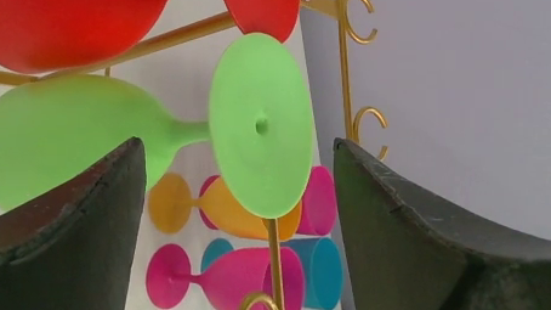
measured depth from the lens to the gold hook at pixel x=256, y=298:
184 mm
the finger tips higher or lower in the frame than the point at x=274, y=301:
higher
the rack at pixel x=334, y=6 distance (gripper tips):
153 mm
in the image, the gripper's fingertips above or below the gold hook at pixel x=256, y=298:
above
